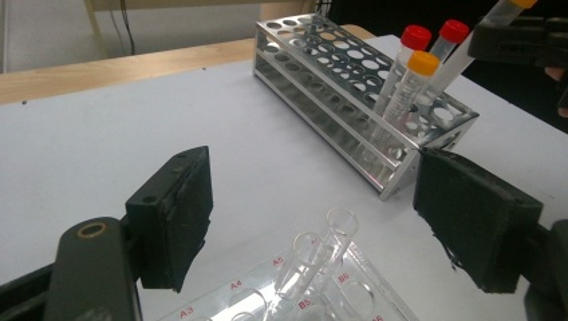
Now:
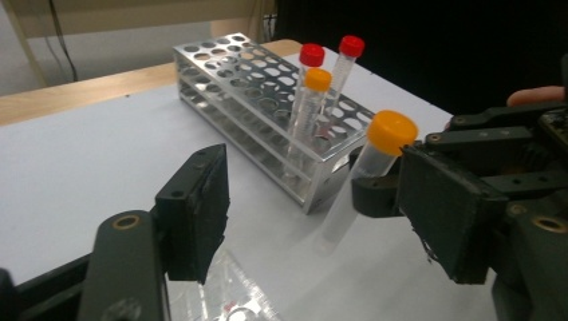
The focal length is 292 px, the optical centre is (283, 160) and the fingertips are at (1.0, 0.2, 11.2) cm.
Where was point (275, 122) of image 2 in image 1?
[365, 104]
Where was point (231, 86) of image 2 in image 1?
[315, 65]
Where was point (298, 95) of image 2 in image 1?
[390, 79]
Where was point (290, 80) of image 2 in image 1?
[374, 64]
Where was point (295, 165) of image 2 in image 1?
[378, 149]
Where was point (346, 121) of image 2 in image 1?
[435, 110]
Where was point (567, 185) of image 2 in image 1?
out of view
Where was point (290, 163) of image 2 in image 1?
[373, 147]
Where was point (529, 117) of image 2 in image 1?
out of view
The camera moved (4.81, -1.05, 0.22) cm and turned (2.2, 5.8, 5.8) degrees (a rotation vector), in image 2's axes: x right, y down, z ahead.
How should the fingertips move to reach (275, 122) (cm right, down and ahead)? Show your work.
In image 1: (365, 104)
Lens distortion: small
Corrected for the turn = (365, 104) rotated by (-2.2, -5.8, -5.8) degrees = (328, 110)
Parallax in x = 328 - 275 = 53 px
Pixels from centre = 328 - 283 = 45 px
Depth = (focal length × move right - pixels from centre × move ahead) / parallax = (292 × 4.81 - 45 × 0.22) / 53 = (1404.52 - 9.9) / 53 = 1394.62 / 53 = 26.3 cm
Right of the camera = (x - centre x) × depth / focal length = (275 - 283) × 26.3 / 292 = -0.7 cm
Down from the camera = (y - centre y) × depth / focal length = (122 - 160) × 26.3 / 292 = -3.4 cm
Offset = (right, down, depth) - fingertips = (-0.7, -3.4, 26.3) - (1.0, 0.2, 11.2) = (-1.7, -3.6, 15.1) cm
Would closing now pinch that exact spot? no
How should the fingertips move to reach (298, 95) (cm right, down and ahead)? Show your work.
In image 1: (390, 79)
Lens distortion: small
Corrected for the turn = (390, 79) rotated by (-2.2, -5.8, -5.8) degrees = (349, 85)
Parallax in x = 349 - 298 = 51 px
Pixels from centre = 349 - 283 = 66 px
Depth = (focal length × move right - pixels from centre × move ahead) / parallax = (292 × 4.81 - 66 × 0.22) / 51 = (1404.52 - 14.52) / 51 = 1390 / 51 = 27.3 cm
Right of the camera = (x - centre x) × depth / focal length = (298 - 283) × 27.3 / 292 = 1.4 cm
Down from the camera = (y - centre y) × depth / focal length = (95 - 160) × 27.3 / 292 = -6.1 cm
Offset = (right, down, depth) - fingertips = (1.4, -6.1, 27.3) - (1.0, 0.2, 11.2) = (0.4, -6.3, 16.1) cm
Would closing now pinch that exact spot? no
